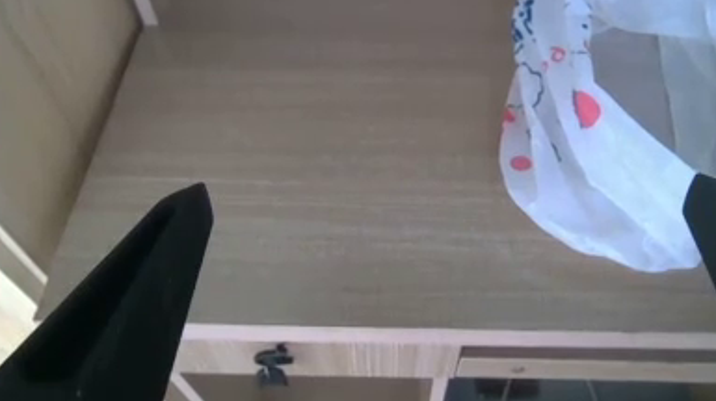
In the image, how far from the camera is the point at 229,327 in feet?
1.431

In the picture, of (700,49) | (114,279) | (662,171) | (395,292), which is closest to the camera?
(114,279)

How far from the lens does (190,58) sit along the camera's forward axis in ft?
1.964

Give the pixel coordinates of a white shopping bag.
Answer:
[614, 103]

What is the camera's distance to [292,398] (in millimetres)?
979

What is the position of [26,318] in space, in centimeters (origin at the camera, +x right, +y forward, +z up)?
(-27.9, 53.0, -10.1)

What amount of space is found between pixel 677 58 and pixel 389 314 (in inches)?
14.31

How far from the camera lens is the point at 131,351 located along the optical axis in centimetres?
9.0

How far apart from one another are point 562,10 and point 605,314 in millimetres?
224

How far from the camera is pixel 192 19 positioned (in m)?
0.633

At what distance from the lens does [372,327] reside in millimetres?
430

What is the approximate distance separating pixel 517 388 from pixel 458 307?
735 mm

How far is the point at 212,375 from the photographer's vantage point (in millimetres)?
737

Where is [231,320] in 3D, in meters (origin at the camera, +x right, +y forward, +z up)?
(-0.089, 0.437, -0.085)

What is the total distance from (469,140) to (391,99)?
83mm

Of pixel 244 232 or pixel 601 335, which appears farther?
pixel 244 232

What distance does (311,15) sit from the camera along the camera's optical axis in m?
0.635

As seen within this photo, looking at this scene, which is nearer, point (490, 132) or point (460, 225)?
point (460, 225)
